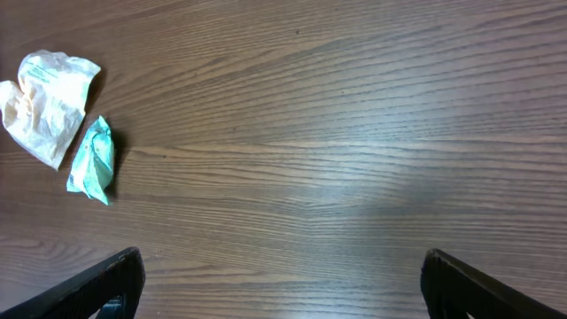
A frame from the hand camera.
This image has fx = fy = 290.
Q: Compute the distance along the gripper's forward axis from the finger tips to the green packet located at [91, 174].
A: 11.7 inches
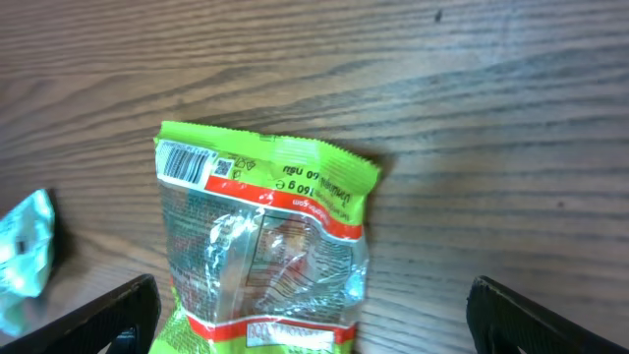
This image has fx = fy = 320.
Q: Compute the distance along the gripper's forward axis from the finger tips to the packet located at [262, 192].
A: 2.7 inches
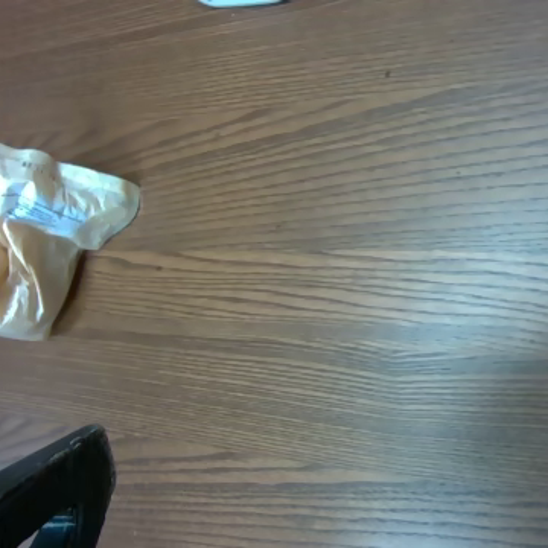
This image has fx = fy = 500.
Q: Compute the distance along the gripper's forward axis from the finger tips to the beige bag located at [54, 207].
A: 13.2 inches
